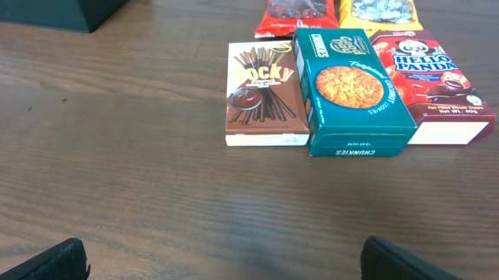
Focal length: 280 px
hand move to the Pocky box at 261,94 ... 4.0 cm to the right, 1.0 cm up, 20.6 cm forward
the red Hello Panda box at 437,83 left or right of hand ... right
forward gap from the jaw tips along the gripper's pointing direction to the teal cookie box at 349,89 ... 18.0 cm
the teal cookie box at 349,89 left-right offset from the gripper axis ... 11.3 cm to the right
